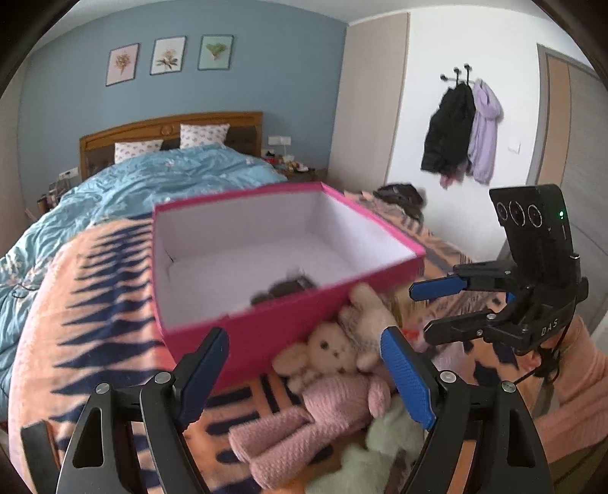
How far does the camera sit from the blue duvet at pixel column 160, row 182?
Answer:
79.5 cm
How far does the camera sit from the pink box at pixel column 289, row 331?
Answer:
18.6 cm
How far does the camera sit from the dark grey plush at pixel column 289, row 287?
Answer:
24.4 cm
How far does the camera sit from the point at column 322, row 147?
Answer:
233.9 cm
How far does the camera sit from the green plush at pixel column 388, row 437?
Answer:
13.4 cm
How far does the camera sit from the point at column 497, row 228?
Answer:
109.2 cm
